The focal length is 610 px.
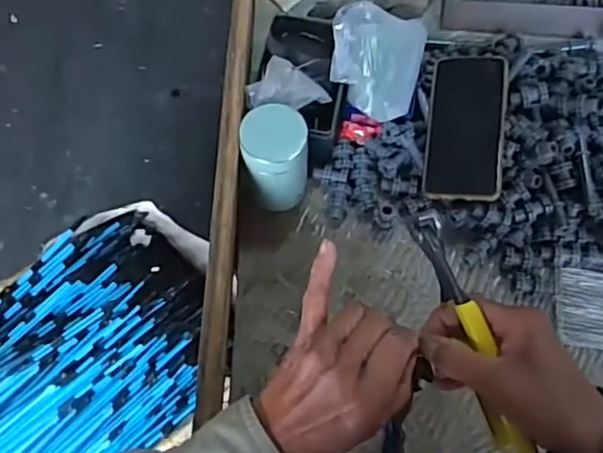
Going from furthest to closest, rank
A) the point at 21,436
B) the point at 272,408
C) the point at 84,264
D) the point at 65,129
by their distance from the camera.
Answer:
the point at 65,129
the point at 84,264
the point at 21,436
the point at 272,408

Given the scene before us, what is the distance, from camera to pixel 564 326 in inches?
23.72

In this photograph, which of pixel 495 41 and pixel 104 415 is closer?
pixel 104 415

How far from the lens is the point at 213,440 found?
1.197 feet

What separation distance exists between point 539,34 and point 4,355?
0.698 m

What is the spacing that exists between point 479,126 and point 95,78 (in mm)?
1194

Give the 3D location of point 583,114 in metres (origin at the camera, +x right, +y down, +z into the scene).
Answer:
(0.296, -0.118, 0.640)

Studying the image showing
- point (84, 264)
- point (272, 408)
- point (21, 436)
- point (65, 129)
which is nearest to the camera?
point (272, 408)

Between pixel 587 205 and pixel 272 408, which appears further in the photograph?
pixel 587 205

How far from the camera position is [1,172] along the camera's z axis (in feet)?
4.822

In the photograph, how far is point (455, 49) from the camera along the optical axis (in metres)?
0.708

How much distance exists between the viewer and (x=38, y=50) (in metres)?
1.567

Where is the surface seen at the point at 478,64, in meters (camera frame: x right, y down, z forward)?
(0.186, -0.171, 0.643)

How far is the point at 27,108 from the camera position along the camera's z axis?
1.521m

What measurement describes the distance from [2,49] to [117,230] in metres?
1.079

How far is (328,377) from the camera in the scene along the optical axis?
341mm

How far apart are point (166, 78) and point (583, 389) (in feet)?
4.446

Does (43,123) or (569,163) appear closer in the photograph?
(569,163)

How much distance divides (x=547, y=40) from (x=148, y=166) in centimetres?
99.6

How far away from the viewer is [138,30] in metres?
1.580

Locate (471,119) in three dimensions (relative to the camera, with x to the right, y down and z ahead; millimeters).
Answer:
(177, -111, 634)

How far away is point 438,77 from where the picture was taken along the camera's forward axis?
65.4cm

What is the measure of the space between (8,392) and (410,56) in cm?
54.0
